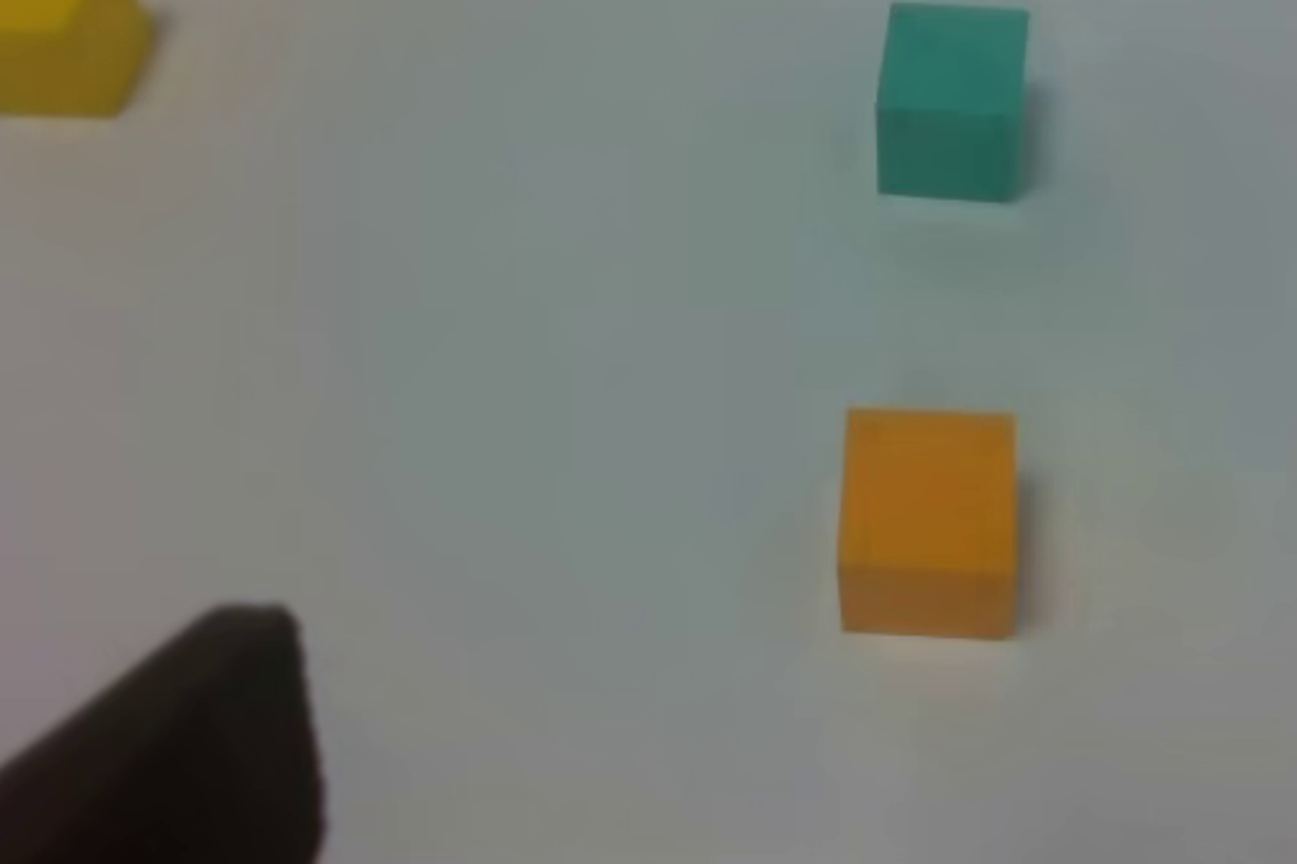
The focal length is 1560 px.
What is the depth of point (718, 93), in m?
0.489
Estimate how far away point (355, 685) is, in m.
0.372
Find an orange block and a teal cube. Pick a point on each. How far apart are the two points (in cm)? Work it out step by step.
Orange block: at (929, 503), depth ≈ 35.6 cm
Teal cube: at (957, 60), depth ≈ 43.8 cm
Offset in the image plane ≈ 11.3 cm
Depth offset = 43.8 − 35.6 = 8.2 cm
Straight-line distance = √(offset in the image plane² + depth offset²) = √(11.3² + 8.2²) = 14.0 cm
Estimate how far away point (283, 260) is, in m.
0.451
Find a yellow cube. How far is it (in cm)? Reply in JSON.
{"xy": [62, 24], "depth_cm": 46.6}
